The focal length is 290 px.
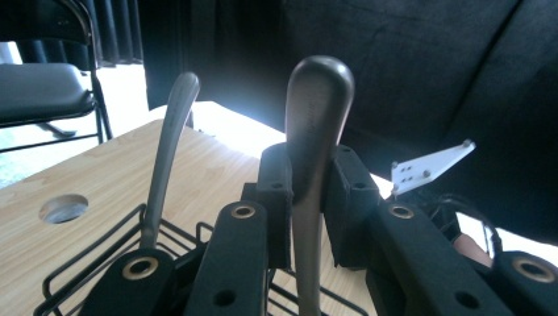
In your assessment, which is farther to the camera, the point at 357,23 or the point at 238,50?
the point at 238,50

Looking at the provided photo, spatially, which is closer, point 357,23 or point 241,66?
point 357,23

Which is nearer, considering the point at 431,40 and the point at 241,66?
the point at 431,40

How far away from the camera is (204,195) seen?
40.3 cm

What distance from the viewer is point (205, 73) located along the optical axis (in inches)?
58.11

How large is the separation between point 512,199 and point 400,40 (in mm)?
701

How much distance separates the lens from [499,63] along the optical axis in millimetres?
892

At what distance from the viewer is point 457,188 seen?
1103 millimetres

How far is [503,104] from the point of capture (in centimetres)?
92.5

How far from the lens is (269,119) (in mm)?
1452

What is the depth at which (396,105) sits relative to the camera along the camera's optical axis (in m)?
1.097

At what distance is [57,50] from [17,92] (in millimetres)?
1157

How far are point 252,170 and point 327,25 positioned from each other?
0.878 metres

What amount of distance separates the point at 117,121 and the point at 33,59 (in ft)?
1.934

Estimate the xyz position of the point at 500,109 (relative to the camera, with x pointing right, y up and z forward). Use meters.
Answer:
(0.730, 0.160, 0.934)

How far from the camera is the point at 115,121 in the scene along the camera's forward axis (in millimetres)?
1605

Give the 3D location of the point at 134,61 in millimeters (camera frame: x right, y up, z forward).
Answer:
(-1137, 766, 2240)

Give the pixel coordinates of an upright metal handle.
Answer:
(315, 124)
